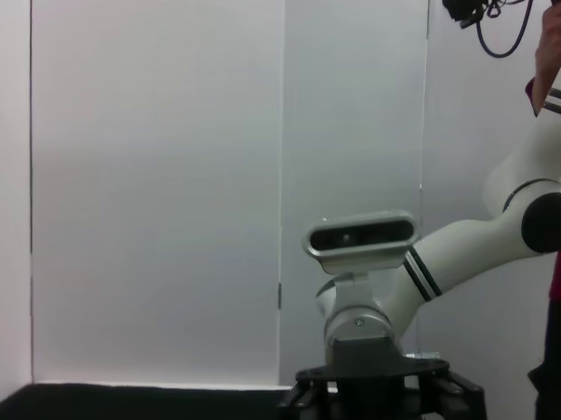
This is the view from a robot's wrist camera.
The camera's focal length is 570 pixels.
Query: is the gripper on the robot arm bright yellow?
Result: no, it's black
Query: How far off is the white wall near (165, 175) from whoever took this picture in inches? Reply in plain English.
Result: Looks like 35.0 in.
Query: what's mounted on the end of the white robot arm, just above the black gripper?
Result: a silver camera bar with a dark front
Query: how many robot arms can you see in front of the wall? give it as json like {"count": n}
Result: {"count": 1}
